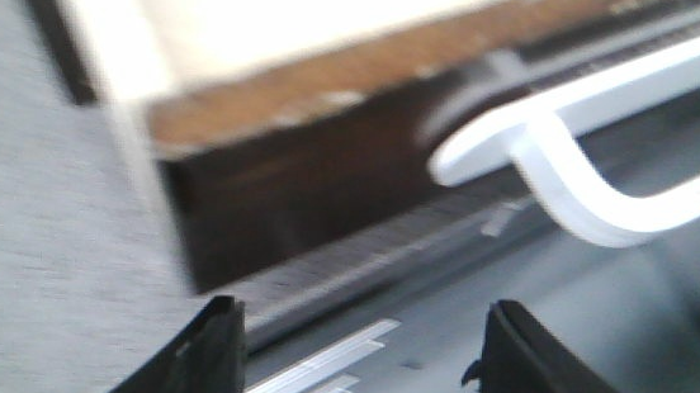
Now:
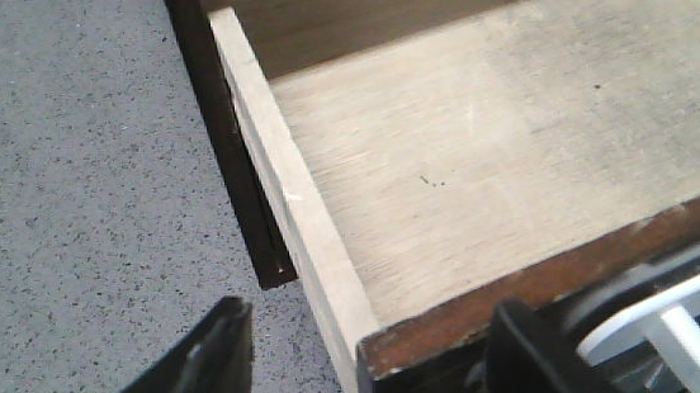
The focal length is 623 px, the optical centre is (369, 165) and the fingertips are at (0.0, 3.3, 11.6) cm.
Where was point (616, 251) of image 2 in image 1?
[502, 24]
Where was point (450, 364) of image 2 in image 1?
[277, 153]
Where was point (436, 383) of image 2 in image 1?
[262, 182]
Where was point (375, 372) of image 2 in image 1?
[157, 150]
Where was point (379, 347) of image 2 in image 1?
[165, 114]
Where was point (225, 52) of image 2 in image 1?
out of view
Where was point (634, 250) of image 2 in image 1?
[525, 25]
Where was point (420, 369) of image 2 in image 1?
[235, 154]
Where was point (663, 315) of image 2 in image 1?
[533, 127]
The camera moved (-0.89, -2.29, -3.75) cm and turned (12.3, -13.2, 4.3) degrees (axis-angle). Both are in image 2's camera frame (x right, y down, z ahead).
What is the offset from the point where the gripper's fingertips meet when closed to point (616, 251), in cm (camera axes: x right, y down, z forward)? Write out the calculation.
Match in image 1: (502, 24)
Lens distortion: small
Corrected for the turn = (502, 24) rotated by (-12.3, 13.2, -4.3) degrees = (650, 139)
Disparity in y = 139 - 251 = -112 px
Pixels from centre = 139 - 165 = -26 px
Depth = (focal length * move down - pixels from centre * move ahead) / disparity = (623 * (-2.29) - (-26) * (-3.75)) / (-112) = (-1426.67 - 97.5) / (-112) = -1524.17 / (-112) = 13.6 cm
Right of the camera = (x - centre x) * depth / focal length = (616 - 369) * 13.6 / 623 = 5.4 cm
Down from the camera = (y - centre y) * depth / focal length = (251 - 165) * 13.6 / 623 = 1.9 cm
Offset = (right, down, depth) - fingertips = (5.4, 1.9, 13.6) - (0.0, 3.3, 11.6) = (5.4, -1.4, 2.0) cm
Between the fingers? no
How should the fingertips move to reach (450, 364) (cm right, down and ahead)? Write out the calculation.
Match in image 1: (277, 153)
Lens distortion: small
Corrected for the turn = (277, 153) rotated by (-12.3, 13.2, -4.3) degrees = (426, 290)
Disparity in y = 290 - 364 = -74 px
Pixels from centre = 290 - 165 = 125 px
Depth = (focal length * move down - pixels from centre * move ahead) / disparity = (623 * (-2.29) - 125 * (-3.75)) / (-74) = (-1426.67 - (-468.75)) / (-74) = -957.92 / (-74) = 12.9 cm
Right of the camera = (x - centre x) * depth / focal length = (450 - 369) * 12.9 / 623 = 1.7 cm
Down from the camera = (y - centre y) * depth / focal length = (364 - 165) * 12.9 / 623 = 4.1 cm
Offset = (right, down, depth) - fingertips = (1.7, 4.1, 12.9) - (0.0, 3.3, 11.6) = (1.7, 0.8, 1.3) cm
Between the fingers? maybe
